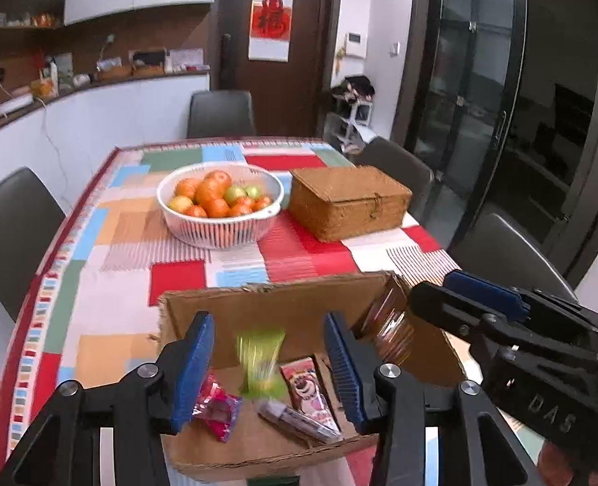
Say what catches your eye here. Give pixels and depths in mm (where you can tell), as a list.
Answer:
- bear-print packet (304,385): 294 mm
- open cardboard box (272,294): 243 mm
- green snack packet (261,362)
- wicker box (348,201): 520 mm
- pink packet (217,409): 229 mm
- dark stick (295,420): 250 mm

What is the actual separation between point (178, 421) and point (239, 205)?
1.491 feet

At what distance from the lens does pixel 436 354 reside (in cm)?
22.0

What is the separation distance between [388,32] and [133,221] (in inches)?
82.16

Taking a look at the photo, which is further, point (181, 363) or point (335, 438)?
point (335, 438)

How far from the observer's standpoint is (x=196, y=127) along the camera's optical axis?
138.3cm

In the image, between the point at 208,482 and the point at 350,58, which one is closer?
the point at 208,482

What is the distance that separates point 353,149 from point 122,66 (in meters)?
1.764

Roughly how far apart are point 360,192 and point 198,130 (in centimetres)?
119.1

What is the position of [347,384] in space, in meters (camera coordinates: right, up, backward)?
(0.017, -0.047, -0.085)

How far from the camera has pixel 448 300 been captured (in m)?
0.117

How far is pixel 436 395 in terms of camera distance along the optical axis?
0.238ft

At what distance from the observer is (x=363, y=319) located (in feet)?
1.030

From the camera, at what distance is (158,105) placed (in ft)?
4.811

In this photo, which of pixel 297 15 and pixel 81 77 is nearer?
pixel 81 77

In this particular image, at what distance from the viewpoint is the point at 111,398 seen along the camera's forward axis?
61 millimetres

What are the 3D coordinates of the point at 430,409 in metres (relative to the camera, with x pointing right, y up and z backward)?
(0.041, -0.050, -0.067)

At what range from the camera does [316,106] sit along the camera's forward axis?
85.61 inches
